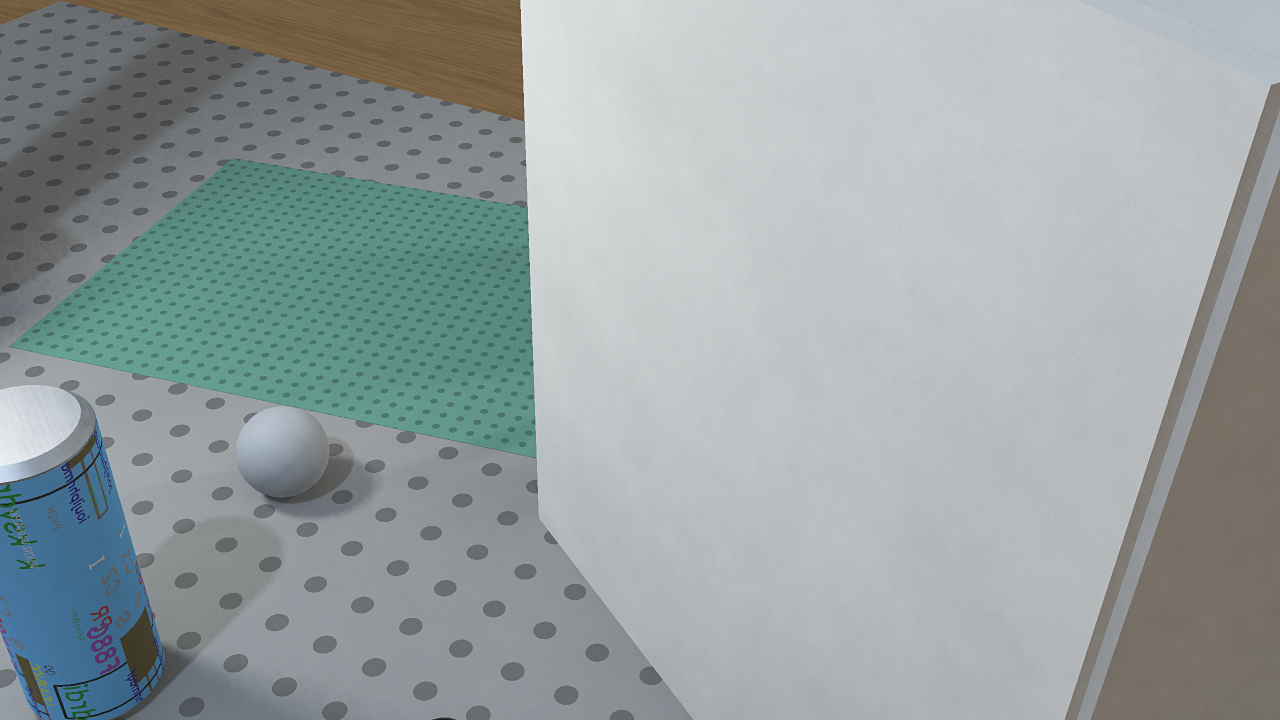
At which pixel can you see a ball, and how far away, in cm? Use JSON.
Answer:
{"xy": [282, 451], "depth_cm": 59.8}

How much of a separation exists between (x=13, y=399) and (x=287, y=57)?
304.8 centimetres

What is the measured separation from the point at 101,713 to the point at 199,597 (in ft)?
0.241

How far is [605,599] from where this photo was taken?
0.570 metres

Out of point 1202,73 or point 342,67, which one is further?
point 342,67

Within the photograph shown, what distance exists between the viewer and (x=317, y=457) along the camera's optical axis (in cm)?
60.8

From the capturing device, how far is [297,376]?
70.1cm

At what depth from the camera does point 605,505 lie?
0.538 meters

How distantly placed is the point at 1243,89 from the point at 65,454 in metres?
0.380

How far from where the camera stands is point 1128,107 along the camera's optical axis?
248 mm

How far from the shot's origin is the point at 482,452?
0.654m

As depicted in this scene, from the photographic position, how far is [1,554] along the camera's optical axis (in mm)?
455

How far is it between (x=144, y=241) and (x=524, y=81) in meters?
0.418

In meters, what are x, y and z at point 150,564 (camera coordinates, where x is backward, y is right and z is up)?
(-0.587, -0.219, -0.091)

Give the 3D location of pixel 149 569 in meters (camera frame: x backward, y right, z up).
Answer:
(-0.584, -0.218, -0.093)

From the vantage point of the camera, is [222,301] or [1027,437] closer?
[1027,437]

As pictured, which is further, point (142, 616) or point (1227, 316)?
point (142, 616)

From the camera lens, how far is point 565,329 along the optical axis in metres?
0.520
